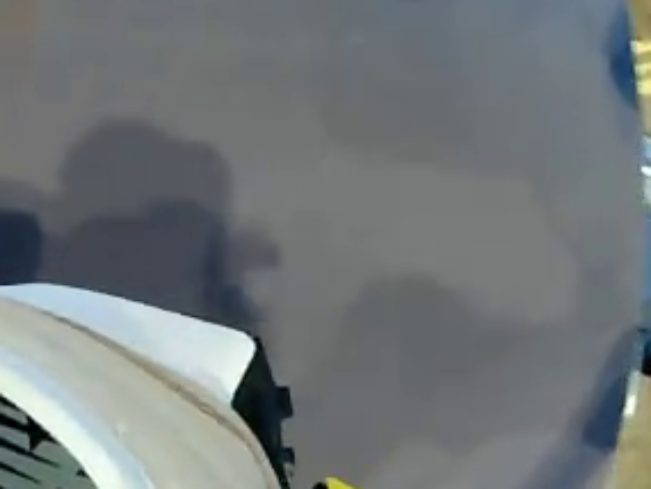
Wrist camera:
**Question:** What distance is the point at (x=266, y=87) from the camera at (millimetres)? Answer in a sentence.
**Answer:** The depth is 383mm.

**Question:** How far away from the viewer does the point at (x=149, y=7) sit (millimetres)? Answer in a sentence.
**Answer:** The camera is 354mm from the point at (x=149, y=7).

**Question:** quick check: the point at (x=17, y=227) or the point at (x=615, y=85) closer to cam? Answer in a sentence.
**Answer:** That's the point at (x=17, y=227).

